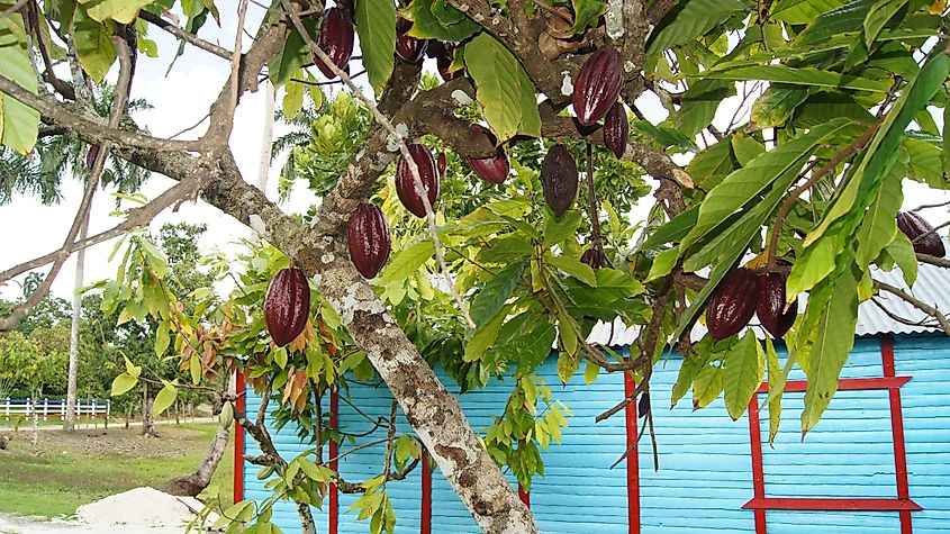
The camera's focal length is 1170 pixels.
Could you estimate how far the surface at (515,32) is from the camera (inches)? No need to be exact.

101 inches

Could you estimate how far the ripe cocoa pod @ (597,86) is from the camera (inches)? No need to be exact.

98 inches

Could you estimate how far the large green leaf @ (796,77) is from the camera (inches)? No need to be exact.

86 inches

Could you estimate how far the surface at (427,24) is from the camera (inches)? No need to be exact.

101 inches

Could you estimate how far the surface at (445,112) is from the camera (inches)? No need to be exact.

111 inches

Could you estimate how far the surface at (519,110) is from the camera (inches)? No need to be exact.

101 inches

